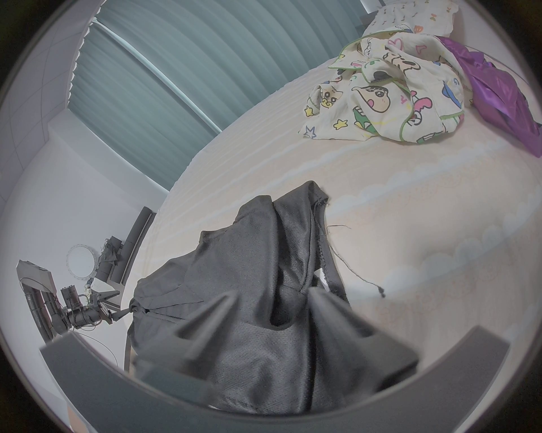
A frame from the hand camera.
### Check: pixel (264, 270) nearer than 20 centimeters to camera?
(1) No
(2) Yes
2

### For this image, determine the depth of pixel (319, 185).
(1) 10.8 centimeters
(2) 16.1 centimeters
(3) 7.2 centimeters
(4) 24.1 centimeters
2

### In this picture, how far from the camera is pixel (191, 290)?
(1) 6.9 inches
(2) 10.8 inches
1

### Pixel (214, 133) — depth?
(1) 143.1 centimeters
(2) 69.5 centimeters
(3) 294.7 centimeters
1

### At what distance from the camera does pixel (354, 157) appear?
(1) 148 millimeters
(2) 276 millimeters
1

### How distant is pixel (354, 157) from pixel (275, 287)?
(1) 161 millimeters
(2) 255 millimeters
1

